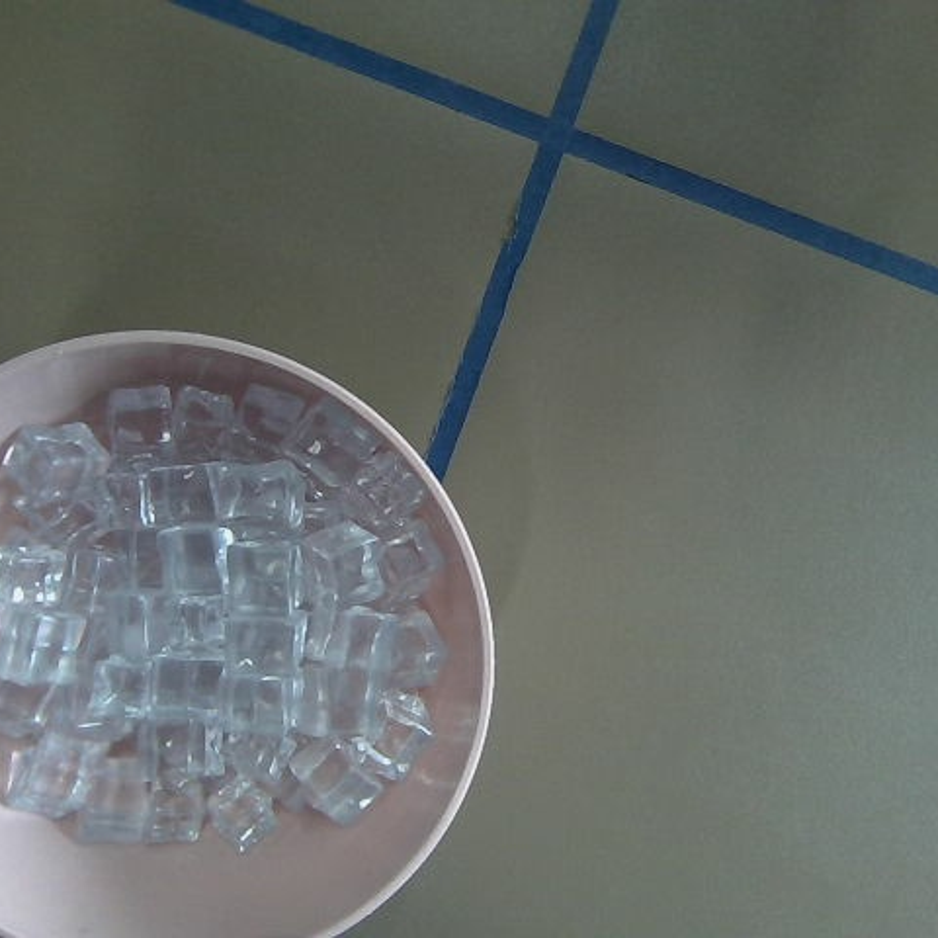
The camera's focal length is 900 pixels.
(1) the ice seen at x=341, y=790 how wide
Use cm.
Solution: The ice seen at x=341, y=790: about 3.1 cm.
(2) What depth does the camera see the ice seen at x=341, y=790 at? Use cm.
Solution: Estimated at 32.7 cm.
